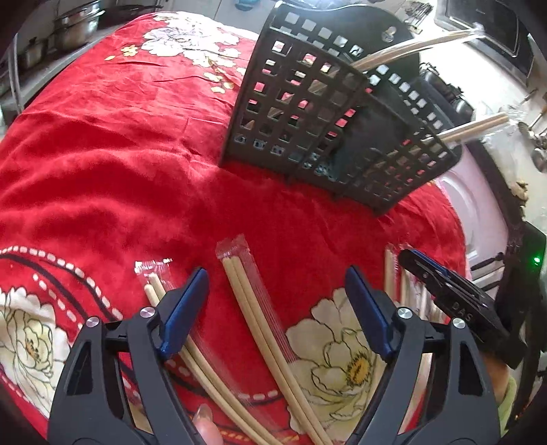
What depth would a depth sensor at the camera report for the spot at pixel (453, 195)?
41.8 centimeters
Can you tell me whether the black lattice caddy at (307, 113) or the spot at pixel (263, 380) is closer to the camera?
the spot at pixel (263, 380)
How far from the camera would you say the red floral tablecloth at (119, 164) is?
10.5 centimeters
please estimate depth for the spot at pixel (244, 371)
9.1 centimeters
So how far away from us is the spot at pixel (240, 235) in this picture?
12.7 centimeters
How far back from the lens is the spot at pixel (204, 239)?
11.8 centimeters
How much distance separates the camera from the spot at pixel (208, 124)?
15.8 centimeters
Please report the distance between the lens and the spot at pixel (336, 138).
13.3 centimeters
